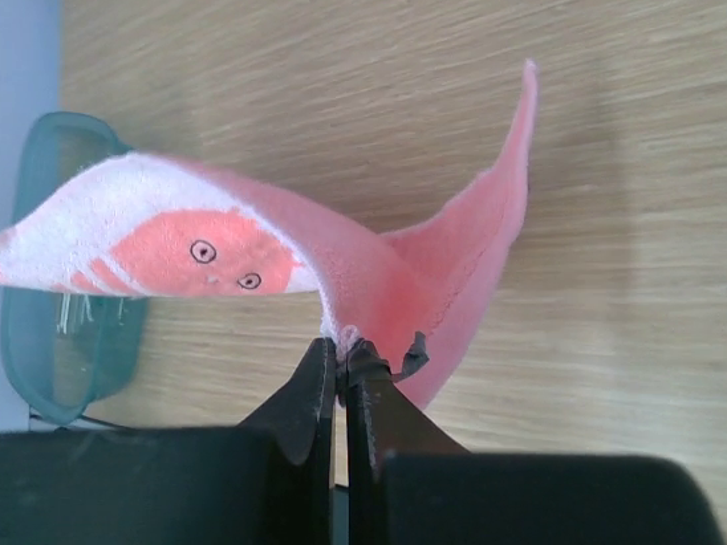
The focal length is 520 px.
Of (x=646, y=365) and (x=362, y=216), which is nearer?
(x=646, y=365)

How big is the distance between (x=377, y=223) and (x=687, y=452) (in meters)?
0.271

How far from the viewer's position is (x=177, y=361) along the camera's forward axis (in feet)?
1.961

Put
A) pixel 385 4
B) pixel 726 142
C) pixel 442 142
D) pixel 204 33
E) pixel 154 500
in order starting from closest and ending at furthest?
pixel 154 500 → pixel 726 142 → pixel 442 142 → pixel 385 4 → pixel 204 33

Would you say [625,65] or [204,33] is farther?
[204,33]

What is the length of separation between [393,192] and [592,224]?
159 mm

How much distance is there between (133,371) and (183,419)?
113mm

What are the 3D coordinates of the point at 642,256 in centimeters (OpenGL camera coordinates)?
(17.6, 1.0, -32.9)

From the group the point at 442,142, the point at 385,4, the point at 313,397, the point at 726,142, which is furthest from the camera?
the point at 385,4

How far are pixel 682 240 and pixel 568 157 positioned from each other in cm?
9.0

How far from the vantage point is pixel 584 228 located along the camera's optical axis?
35.0 centimetres

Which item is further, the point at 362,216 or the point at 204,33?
the point at 204,33

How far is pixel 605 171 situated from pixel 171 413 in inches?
20.32

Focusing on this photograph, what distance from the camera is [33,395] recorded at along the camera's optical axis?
0.771m

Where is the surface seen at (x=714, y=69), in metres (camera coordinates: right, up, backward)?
(0.208, 0.120, -0.311)

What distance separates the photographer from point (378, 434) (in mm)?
76

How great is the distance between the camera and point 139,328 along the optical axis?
2.107ft

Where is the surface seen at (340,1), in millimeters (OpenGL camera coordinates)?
(-21, 247, -476)

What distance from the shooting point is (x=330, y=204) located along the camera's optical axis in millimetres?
473

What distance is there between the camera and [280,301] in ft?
1.661

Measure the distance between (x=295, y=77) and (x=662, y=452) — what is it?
0.433 meters

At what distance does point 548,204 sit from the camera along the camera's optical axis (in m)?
0.363

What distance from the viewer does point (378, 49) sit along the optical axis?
17.68 inches
